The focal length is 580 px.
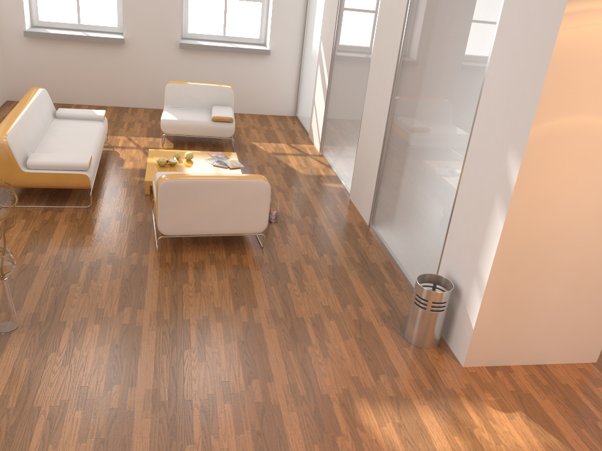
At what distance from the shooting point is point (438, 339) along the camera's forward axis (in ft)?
13.0

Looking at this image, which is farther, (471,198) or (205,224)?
(205,224)

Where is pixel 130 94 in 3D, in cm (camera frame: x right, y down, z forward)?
(-255, -196, 866)

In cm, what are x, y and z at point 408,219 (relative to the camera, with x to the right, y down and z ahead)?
(88, -5, 479)

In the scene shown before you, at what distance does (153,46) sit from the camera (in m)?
8.43

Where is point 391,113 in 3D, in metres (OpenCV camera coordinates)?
(0.81, -1.00, 5.20)

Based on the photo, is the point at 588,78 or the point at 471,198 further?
the point at 471,198

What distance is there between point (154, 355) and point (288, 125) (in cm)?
570

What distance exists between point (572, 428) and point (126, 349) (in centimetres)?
271

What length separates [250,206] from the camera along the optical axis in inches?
188

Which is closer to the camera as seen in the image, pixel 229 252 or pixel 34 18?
pixel 229 252

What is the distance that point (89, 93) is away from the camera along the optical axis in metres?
8.54

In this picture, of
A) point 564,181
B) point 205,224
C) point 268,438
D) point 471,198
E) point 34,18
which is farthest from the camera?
point 34,18

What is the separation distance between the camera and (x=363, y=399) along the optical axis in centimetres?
341

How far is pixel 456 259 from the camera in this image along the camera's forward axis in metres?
3.92

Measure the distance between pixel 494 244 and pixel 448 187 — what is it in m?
0.76

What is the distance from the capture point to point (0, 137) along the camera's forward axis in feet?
16.3

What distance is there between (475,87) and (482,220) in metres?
0.87

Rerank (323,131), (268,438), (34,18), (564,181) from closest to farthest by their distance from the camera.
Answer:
(268,438), (564,181), (323,131), (34,18)

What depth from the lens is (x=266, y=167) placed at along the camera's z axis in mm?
6926

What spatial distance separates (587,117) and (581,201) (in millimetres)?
508

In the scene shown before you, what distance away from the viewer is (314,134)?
315 inches

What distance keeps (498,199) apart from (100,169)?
4431mm
